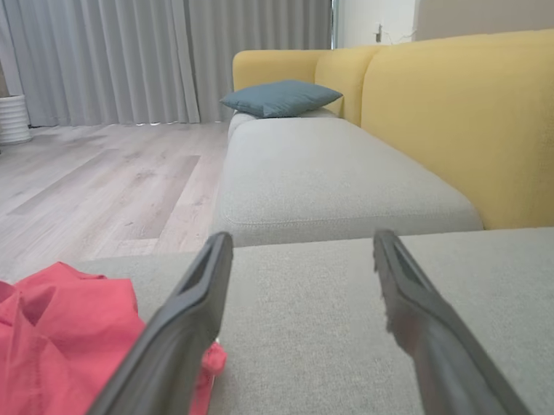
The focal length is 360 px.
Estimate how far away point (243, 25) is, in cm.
339.4
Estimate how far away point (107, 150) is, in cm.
258.7
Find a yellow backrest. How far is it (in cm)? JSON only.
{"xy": [531, 114], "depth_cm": 64.6}
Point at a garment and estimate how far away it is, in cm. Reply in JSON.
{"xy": [14, 401], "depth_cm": 17.2}
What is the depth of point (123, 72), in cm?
339.4
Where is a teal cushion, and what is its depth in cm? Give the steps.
Pixel: (286, 98)
Opposite edges: (230, 108), (334, 90)
Apparent size = sqrt((334 - 230)**2 + (108 - 90)**2) = 106 px
Physical size ~ 54.7 cm
Depth = focal length * physical size / apparent size = 360 * 54.7 / 106 = 185.8 cm
